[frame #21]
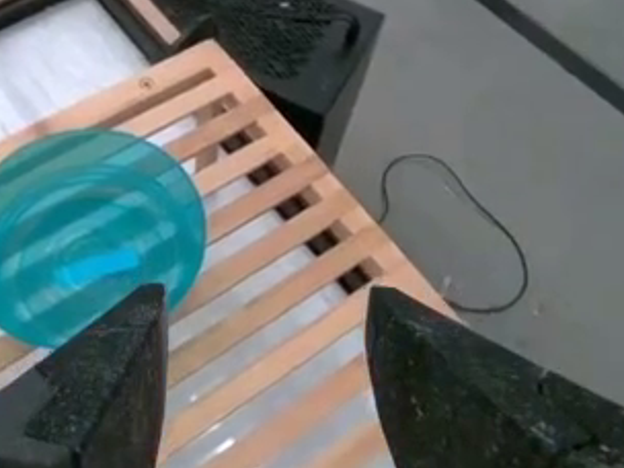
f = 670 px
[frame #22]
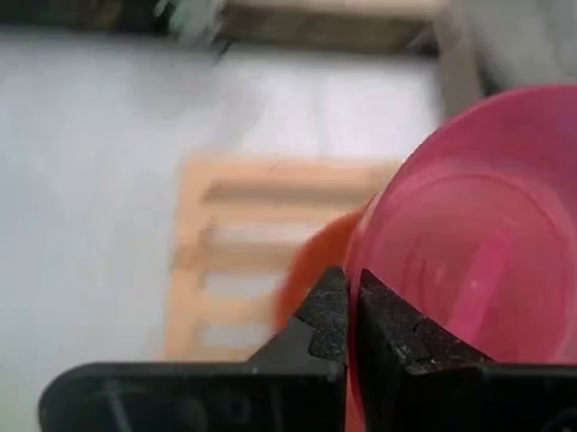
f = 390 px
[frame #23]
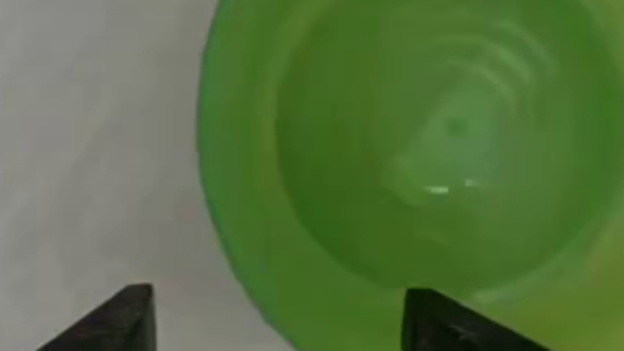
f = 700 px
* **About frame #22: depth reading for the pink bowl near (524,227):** 14.6 cm
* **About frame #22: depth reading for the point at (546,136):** 13.5 cm
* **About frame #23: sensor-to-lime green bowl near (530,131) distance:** 17.6 cm
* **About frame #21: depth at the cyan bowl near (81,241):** 32.4 cm
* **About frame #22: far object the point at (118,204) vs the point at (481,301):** the point at (118,204)
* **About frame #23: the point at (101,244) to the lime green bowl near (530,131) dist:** 11.0 cm
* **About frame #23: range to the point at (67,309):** 17.6 cm
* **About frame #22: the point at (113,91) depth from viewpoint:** 47.7 cm
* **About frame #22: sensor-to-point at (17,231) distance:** 39.6 cm
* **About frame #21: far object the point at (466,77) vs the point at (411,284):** the point at (466,77)
